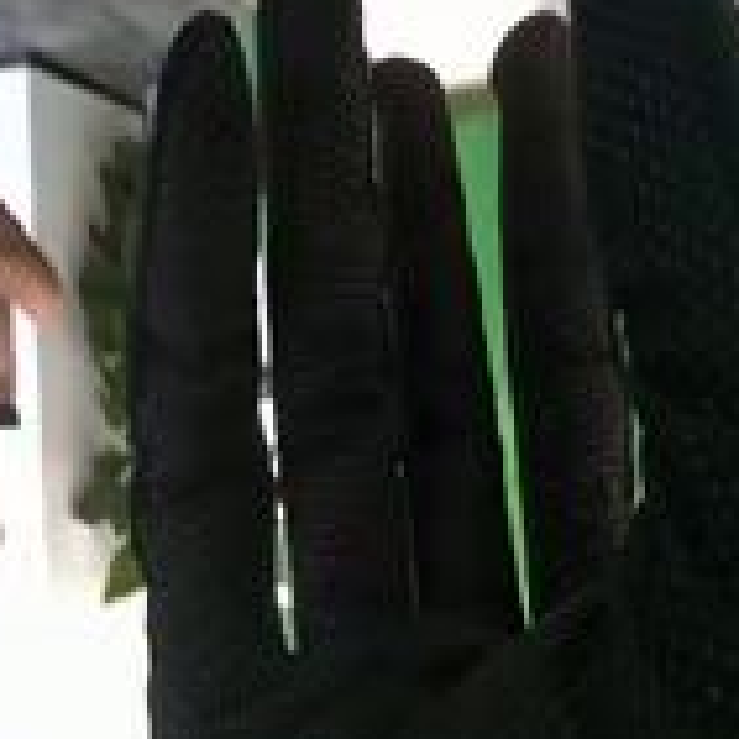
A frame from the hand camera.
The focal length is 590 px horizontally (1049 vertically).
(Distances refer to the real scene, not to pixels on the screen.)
How far is it from point <34, 86> over to point <96, 600>? -> Best guess: 4.4 feet.
Point <102, 243> is how far from the camera? -> Roughly 9.7 feet from the viewpoint.
What's the distance from my viewpoint to point <112, 144>? -> Approximately 9.9 feet.
What's the as-the-crow-flies distance from point <112, 144> to point <13, 505>? -> roughly 3.4 feet
